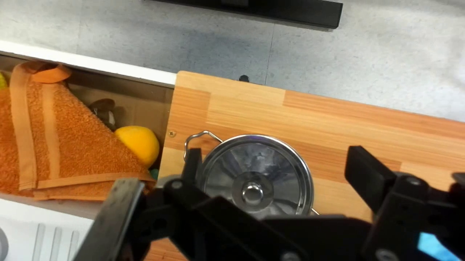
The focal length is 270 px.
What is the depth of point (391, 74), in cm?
80.6
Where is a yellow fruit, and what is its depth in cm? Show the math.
Position in the image: (136, 136)
Edges: (127, 126), (157, 157)
Span in pixels = sqrt((157 - 127)^2 + (157 - 126)^2) = 43 px
Physical span: about 5.3 cm
Depth = focal length * physical span / span in pixels = 270 * 5.3 / 43 = 33.3 cm
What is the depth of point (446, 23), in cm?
79.4
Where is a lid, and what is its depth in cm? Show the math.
Position in the image: (255, 172)
Edges: (210, 152), (312, 199)
Span in pixels = sqrt((312 - 210)^2 + (199 - 152)^2) = 112 px
Physical span: about 9.4 cm
Depth = focal length * physical span / span in pixels = 270 * 9.4 / 112 = 22.7 cm
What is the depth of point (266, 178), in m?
0.231
